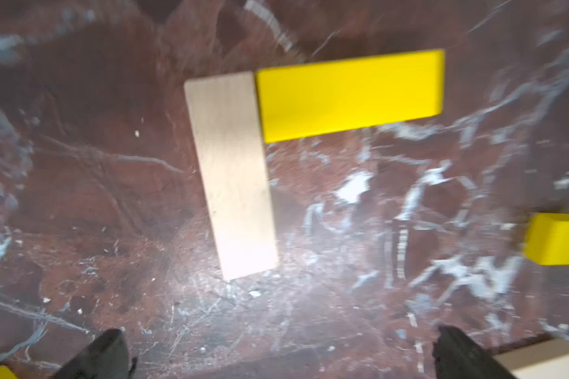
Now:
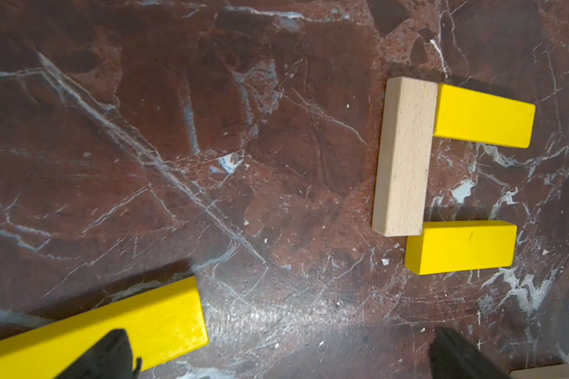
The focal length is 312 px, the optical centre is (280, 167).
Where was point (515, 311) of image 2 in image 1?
[468, 301]
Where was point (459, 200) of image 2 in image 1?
[351, 200]
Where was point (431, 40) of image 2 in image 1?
[248, 2]
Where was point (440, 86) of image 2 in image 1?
[256, 76]
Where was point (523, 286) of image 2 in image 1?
[476, 272]
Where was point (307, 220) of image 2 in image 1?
[126, 278]
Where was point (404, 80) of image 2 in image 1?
[189, 88]
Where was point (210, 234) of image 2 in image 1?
[5, 322]
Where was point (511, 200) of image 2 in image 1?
[438, 178]
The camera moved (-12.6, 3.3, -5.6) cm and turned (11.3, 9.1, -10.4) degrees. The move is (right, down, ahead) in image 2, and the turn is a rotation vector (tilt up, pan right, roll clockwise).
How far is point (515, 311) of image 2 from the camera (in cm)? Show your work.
Match in image 1: (468, 301)
Lens distortion: small, but non-square pixels can throw off triangulation
Depth by eye ≈ 26.6 cm
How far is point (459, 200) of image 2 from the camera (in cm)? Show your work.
Match in image 1: (351, 200)
Lens distortion: small
Without the rotation = (351, 200) rotated by (-11.3, -9.1, 10.4) degrees = (289, 271)
Parallax in x = 289 - 459 = -170 px
Pixels from centre = 289 - 280 = 9 px
Depth = (focal length * move right - pixels from centre * move ahead) / parallax = (312 * (-12.6) - 9 * (-5.6)) / (-170) = (-3931.2 - (-50.4)) / (-170) = -3880.8 / (-170) = 22.8 cm
